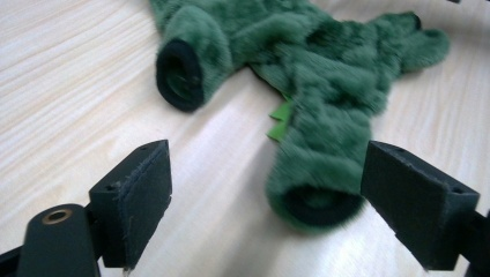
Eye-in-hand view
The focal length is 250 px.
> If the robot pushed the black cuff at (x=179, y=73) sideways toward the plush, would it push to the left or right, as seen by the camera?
right
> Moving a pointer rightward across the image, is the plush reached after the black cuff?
yes
